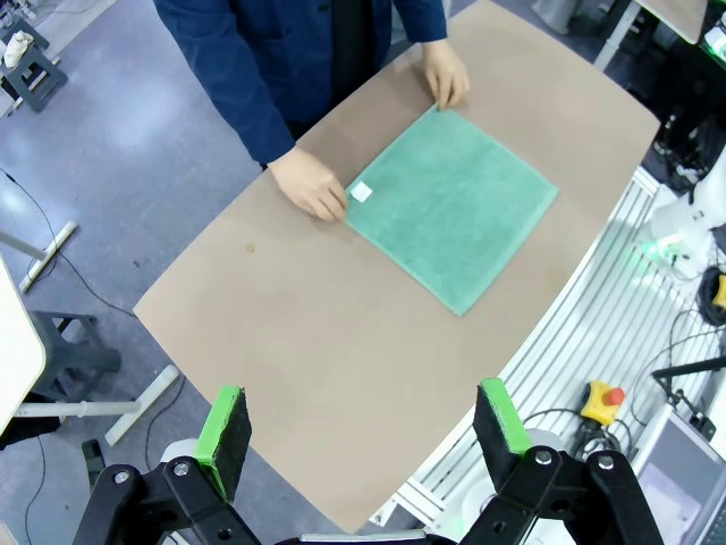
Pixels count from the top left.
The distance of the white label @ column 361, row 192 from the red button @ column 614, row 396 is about 25.9 inches.
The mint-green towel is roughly 12.9 inches across.
